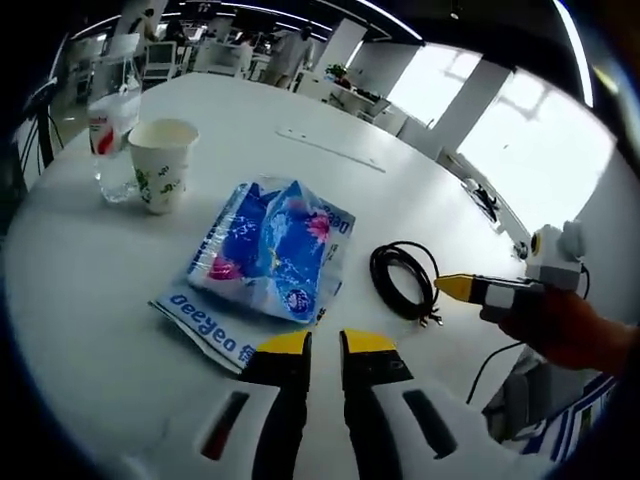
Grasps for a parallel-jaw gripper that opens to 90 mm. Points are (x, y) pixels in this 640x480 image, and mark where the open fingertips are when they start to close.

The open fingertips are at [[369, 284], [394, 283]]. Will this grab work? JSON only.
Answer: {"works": true}

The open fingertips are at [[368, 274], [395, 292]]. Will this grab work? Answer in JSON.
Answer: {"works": false, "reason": "slips"}

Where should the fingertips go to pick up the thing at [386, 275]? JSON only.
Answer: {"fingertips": [[414, 283], [439, 300]]}

